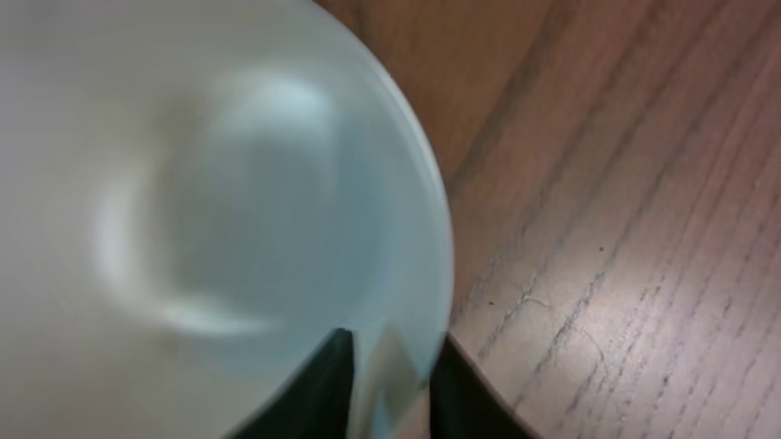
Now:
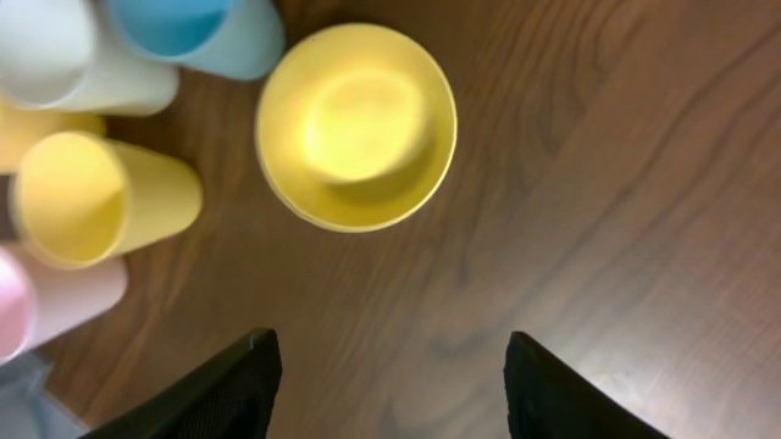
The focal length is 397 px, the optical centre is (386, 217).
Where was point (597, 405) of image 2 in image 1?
on the gripper
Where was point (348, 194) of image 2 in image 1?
out of view
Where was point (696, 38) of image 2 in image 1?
out of view
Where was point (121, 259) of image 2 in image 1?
out of view
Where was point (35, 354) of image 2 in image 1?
out of view
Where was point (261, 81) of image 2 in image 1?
out of view
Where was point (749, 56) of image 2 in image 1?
out of view
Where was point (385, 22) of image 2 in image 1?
out of view
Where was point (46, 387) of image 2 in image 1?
out of view
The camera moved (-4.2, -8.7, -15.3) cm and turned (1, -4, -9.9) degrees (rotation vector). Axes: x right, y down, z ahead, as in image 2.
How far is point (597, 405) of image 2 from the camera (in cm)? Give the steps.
In image 1: it moves with the camera, so can't triangulate
Depth ~ 6.1 cm
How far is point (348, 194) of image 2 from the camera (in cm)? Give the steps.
In image 1: out of view, so can't triangulate
Depth ~ 27.3 cm
